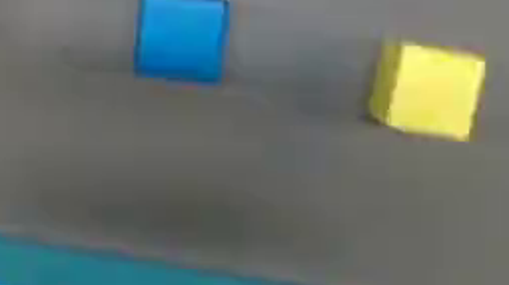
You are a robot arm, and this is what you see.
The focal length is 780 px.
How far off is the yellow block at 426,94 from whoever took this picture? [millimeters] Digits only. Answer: 446
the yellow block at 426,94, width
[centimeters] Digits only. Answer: 6.0
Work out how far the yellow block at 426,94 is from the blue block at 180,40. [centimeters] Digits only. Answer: 14.5
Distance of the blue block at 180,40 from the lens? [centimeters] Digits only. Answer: 44.3
